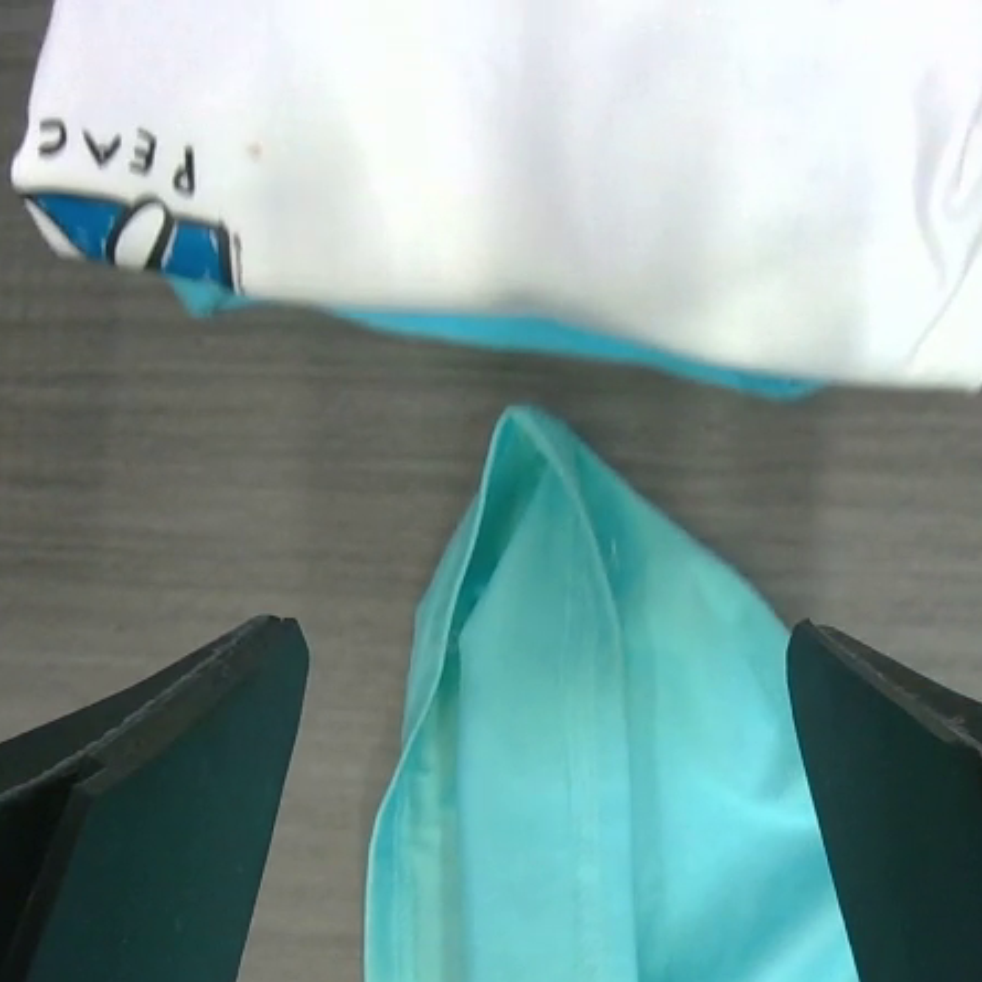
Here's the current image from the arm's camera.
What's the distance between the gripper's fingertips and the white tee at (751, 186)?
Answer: That's about 0.126 meters.
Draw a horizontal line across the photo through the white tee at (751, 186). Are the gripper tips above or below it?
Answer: In the photo, the gripper tips are below the white tee at (751, 186).
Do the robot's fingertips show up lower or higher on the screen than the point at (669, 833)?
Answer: The robot's fingertips are higher in the 2D image.
